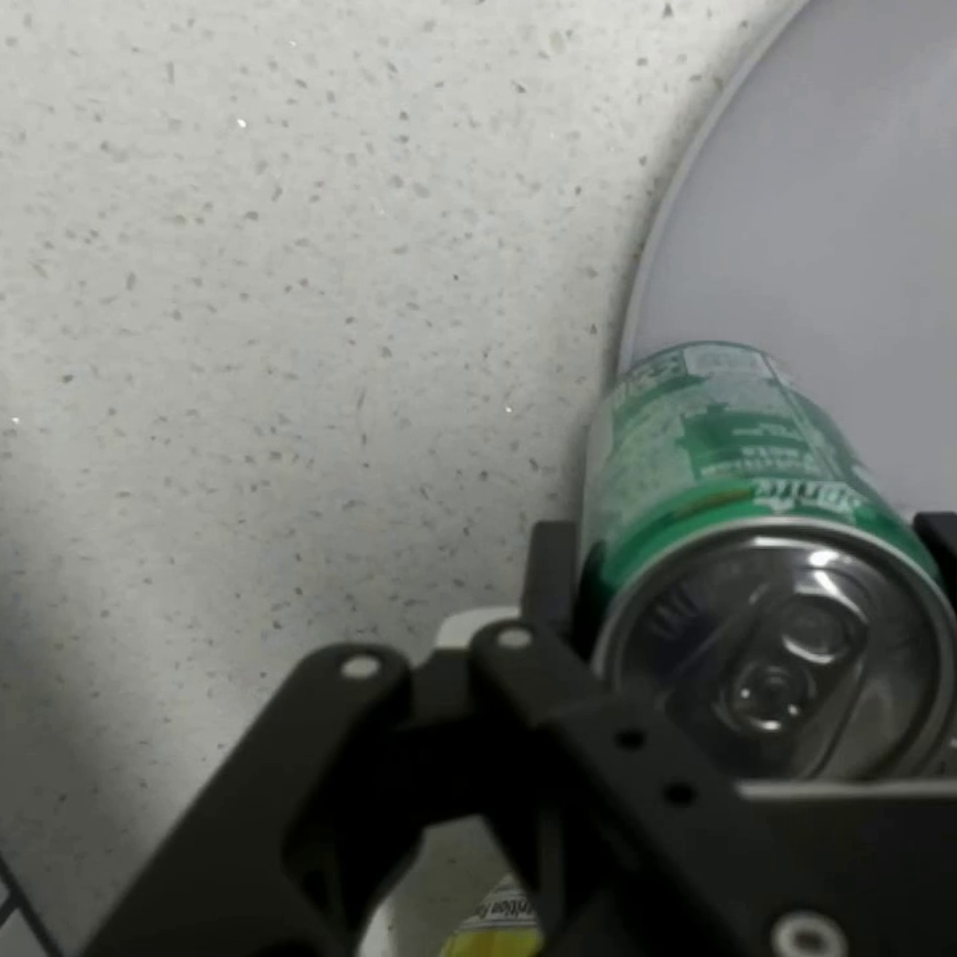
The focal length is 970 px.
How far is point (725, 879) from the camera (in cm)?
7.3
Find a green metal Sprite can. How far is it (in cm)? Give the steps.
Pixel: (774, 616)
Edge pixels: (586, 561), (932, 561)
Span in the image = 932 - 586 = 346 px
True span ≈ 5.0 cm
Depth = focal length · true span / span in the image = 970 · 5.0 / 346 = 14.0 cm
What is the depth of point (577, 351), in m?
0.247
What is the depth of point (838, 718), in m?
0.143
